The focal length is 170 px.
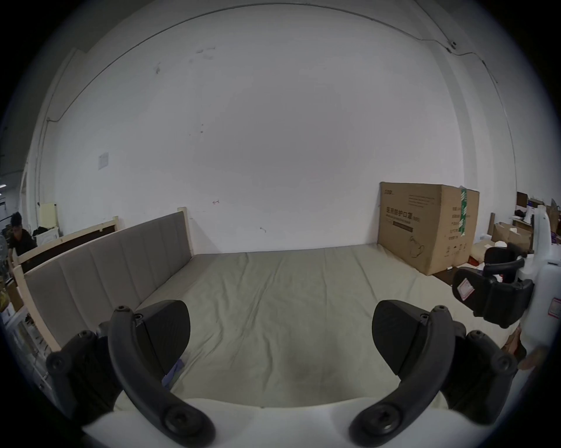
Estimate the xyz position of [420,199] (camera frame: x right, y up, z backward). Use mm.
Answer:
(790, 143, -721)

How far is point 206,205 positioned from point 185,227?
229 millimetres

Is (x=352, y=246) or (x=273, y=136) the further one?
(x=352, y=246)

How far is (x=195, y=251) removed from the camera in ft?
3.964

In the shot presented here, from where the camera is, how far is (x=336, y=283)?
728mm

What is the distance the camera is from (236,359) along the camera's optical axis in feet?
1.180

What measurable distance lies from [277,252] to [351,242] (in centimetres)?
57.5

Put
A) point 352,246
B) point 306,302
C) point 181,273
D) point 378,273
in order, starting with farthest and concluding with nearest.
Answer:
point 352,246, point 181,273, point 378,273, point 306,302

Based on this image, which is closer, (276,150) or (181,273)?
(181,273)

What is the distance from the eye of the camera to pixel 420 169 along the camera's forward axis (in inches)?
42.27

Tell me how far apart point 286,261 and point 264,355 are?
25.62 inches

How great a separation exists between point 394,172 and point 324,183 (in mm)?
631

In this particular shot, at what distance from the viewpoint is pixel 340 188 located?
1.133m

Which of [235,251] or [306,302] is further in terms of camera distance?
[235,251]

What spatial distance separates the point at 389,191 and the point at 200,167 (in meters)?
1.389

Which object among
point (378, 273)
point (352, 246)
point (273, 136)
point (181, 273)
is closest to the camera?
point (378, 273)

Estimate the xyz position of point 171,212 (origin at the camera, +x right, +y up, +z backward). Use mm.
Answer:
(-870, 96, -1140)

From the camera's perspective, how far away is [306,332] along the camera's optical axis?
46.4cm

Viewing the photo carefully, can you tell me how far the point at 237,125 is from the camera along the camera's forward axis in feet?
3.346

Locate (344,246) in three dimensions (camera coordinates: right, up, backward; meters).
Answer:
(0.480, -0.167, -1.185)

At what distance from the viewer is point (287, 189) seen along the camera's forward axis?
1.128 m

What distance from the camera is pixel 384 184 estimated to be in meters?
1.092

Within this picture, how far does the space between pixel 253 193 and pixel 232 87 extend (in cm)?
86.4
